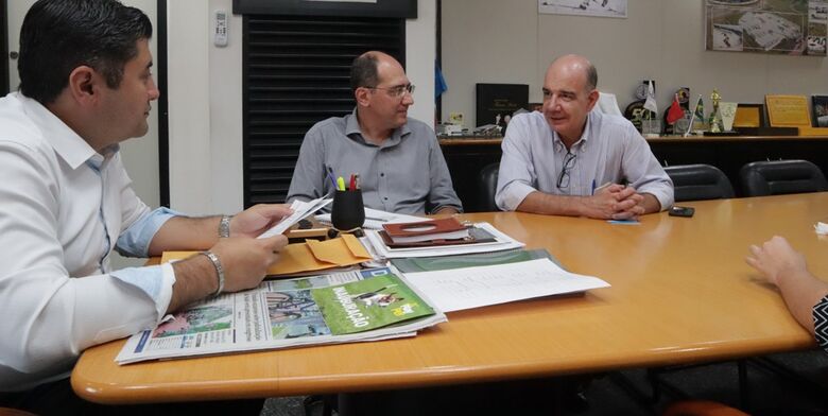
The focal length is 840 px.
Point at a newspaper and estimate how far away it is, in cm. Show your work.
Position in the image: (291, 315)
Edges: (116, 357), (425, 299)
Size in pixels = √((425 - 116)² + (357 - 299)²) = 314 px
Actual size ≈ 47.7 cm
Depth = focal length · actual size / size in pixels = 840 · 47.7 / 314 = 127.6 cm
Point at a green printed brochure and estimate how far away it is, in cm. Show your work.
Position in the image: (368, 305)
Edges: (318, 307), (427, 304)
Size in pixels = √((427 - 318)² + (307 - 304)²) = 109 px
Actual size ≈ 17.0 cm
Depth = focal length · actual size / size in pixels = 840 · 17.0 / 109 = 131.0 cm
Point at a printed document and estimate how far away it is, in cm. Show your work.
Position in the image: (498, 283)
Edges: (413, 286), (608, 283)
Size in pixels = √((608 - 413)² + (286 - 283)²) = 195 px
Actual size ≈ 33.0 cm
Depth = focal length · actual size / size in pixels = 840 · 33.0 / 195 = 142.2 cm
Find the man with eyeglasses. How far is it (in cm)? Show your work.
Position in the image: (578, 155)
Edges: (520, 115), (658, 210)
Size in pixels = √((658 - 520)² + (210 - 115)²) = 168 px
Actual size ≈ 52.9 cm
Depth = focal length · actual size / size in pixels = 840 · 52.9 / 168 = 264.5 cm
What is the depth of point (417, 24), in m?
3.377
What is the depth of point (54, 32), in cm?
143.7
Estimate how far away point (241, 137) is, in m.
3.335
